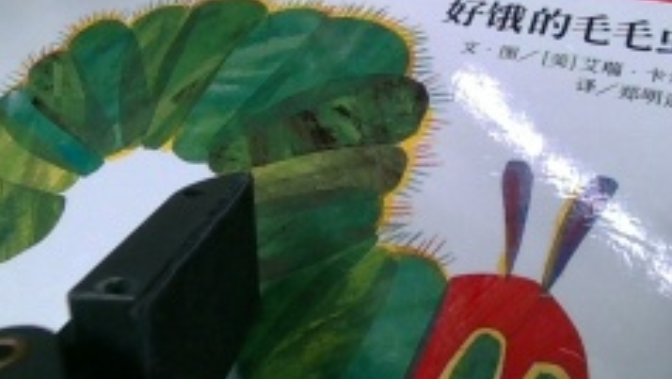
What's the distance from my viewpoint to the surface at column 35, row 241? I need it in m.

0.120 m

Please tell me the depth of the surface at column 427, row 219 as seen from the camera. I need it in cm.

11.3 cm

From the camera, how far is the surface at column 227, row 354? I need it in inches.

3.3 in

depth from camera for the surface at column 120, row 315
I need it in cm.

6.4 cm

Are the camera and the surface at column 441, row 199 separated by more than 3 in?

yep

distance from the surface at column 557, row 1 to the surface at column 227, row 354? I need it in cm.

10.3 cm

